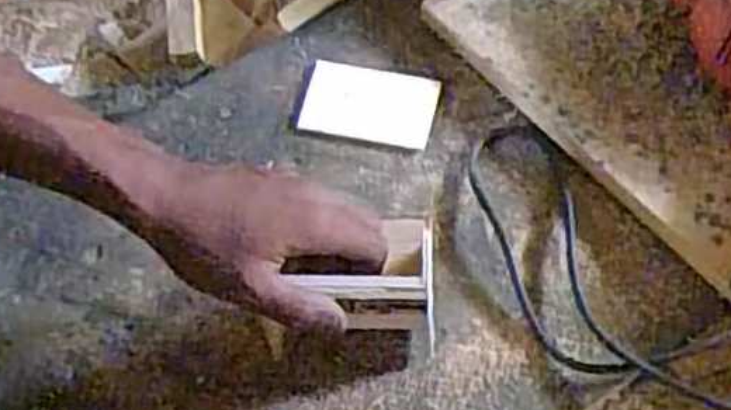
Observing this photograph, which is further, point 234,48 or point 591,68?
point 234,48

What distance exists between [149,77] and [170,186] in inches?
10.60

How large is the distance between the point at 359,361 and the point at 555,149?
20.2cm

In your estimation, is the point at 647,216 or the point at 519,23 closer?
the point at 647,216

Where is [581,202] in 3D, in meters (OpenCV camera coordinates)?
(0.148, -0.002, 0.658)

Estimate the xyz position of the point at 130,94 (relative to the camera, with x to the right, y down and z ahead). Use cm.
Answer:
(-17.0, -8.0, 74.7)

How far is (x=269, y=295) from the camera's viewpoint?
516 millimetres

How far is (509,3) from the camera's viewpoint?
72.4cm

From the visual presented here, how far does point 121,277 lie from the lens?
2.175ft

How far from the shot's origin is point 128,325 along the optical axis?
652 mm

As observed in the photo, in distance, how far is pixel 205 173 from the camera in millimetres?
533

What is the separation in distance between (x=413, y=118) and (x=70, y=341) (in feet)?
0.893

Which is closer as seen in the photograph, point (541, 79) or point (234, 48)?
point (541, 79)

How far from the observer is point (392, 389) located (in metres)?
0.613

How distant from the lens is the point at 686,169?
0.647 m

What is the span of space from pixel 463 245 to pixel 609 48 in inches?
7.35

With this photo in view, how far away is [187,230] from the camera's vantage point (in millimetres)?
510

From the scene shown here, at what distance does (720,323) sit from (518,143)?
188 mm

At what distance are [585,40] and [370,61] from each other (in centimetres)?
16.0

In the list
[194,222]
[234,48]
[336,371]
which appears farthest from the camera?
[234,48]

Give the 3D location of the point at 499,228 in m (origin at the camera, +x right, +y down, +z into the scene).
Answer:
(0.092, 0.016, 0.663)

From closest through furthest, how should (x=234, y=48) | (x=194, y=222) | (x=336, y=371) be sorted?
(x=194, y=222)
(x=336, y=371)
(x=234, y=48)

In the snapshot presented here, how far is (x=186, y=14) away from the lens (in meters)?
0.786
